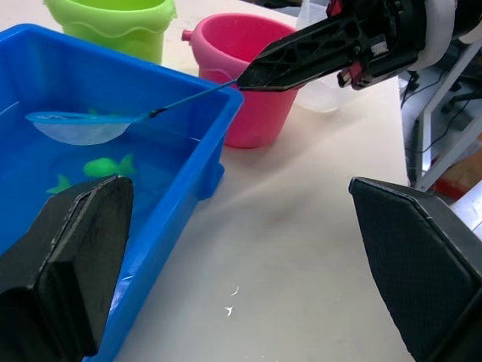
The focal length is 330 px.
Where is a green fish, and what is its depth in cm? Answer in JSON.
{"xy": [102, 167], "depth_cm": 26.0}
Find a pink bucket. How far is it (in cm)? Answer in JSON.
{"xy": [226, 41], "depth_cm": 31.6}
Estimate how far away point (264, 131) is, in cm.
30.3
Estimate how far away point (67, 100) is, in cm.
28.7
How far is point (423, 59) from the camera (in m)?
0.177
